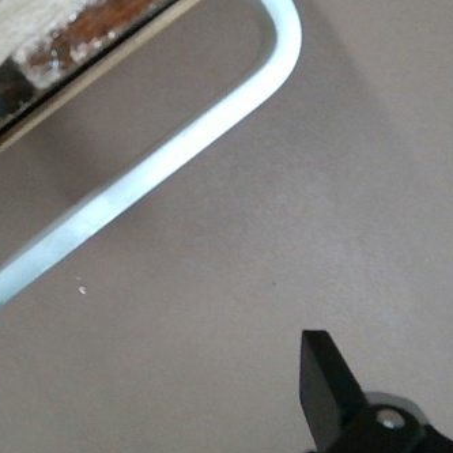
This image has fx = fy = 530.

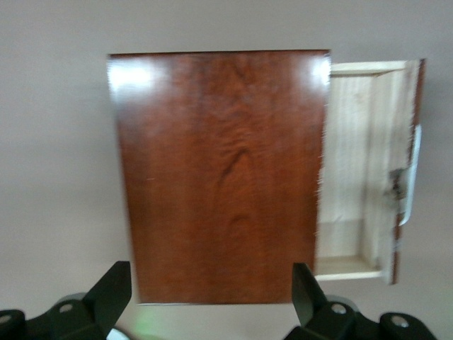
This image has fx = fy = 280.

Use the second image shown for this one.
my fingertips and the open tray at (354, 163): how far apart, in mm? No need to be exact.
Around 350 millimetres.
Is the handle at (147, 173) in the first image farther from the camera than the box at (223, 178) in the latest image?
No.
